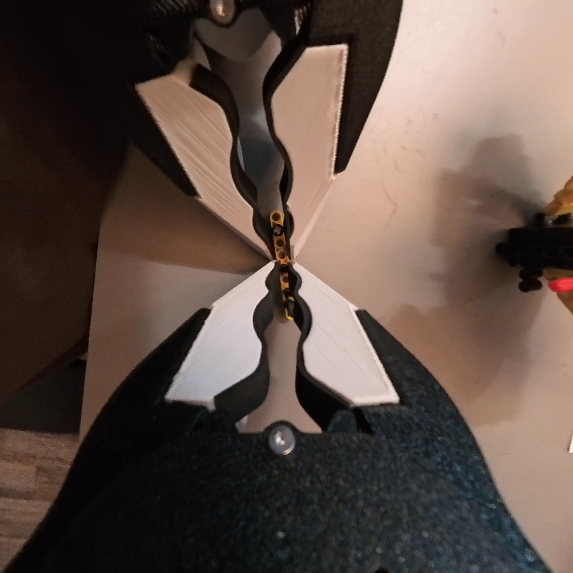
What is the depth value of the yellow beam seen at column 279, row 238? Use a full sentence.
The camera's distance to the yellow beam seen at column 279, row 238 comes out to 14.7 cm.

Find the depth of point column 58, row 96. Use a full sentence.
The distance from the camera to point column 58, row 96 is 9.8 cm.

From the camera's point of view, how much farther is point column 523, row 464 than point column 117, row 227? Use a full sentence.
The distance from the camera to point column 523, row 464 minus the distance to point column 117, row 227 comes out to 5.8 cm.

camera distance: point column 44, row 460 less than point column 504, row 335? (yes/no)
no

How far away from the viewer does point column 542, row 342 sit? Use a full sentence.
The estimated depth of point column 542, row 342 from the camera is 18.7 cm.

